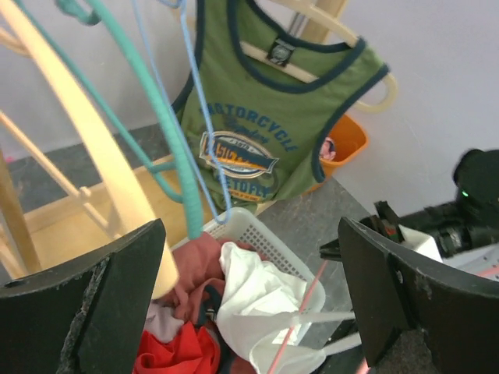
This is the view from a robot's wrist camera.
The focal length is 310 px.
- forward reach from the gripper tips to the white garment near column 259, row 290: 4.6 in.
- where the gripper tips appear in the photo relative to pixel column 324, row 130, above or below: Below.
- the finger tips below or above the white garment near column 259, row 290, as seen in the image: Above.
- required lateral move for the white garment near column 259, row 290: Right.
